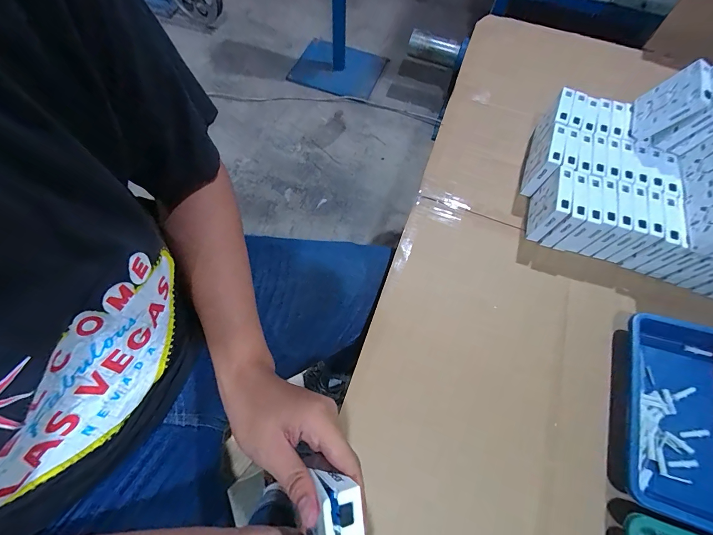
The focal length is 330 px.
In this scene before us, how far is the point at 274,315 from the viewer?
43.4 centimetres

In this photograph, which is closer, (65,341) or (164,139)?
(65,341)

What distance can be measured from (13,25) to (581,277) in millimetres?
652

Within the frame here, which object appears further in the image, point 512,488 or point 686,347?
point 686,347

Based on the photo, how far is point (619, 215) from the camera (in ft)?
1.536

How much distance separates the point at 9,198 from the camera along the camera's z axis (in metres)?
0.189

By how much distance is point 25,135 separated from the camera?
7.44 inches

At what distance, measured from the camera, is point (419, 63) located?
68.12 inches

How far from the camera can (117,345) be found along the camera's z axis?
273 millimetres

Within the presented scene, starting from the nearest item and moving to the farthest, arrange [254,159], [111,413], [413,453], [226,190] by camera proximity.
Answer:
[111,413] < [226,190] < [413,453] < [254,159]

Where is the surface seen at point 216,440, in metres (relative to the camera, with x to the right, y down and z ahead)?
(-0.166, 0.206, 0.393)

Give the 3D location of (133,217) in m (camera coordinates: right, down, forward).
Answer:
(-0.180, -0.041, 0.266)

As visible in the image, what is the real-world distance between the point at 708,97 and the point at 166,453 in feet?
2.668

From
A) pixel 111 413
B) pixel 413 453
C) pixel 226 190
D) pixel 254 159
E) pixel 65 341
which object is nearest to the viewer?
pixel 65 341

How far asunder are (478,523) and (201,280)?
0.435 metres

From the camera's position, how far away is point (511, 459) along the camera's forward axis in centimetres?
42.2

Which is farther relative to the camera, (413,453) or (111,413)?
(413,453)

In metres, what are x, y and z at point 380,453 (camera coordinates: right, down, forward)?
(0.032, 0.246, 0.440)

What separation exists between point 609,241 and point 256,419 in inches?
21.06

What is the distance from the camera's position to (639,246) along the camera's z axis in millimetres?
486

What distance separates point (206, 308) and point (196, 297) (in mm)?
20

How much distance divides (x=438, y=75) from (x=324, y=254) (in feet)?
5.199

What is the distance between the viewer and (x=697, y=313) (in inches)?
20.09
